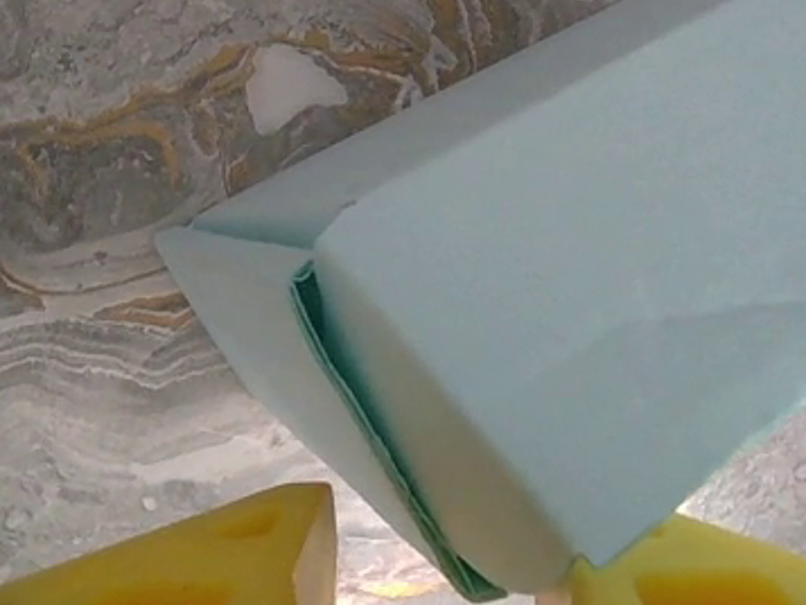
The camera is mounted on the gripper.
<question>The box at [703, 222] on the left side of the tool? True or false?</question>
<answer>false</answer>
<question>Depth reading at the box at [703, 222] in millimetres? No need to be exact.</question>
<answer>~85 mm</answer>
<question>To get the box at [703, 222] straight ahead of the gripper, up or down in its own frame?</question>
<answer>up</answer>
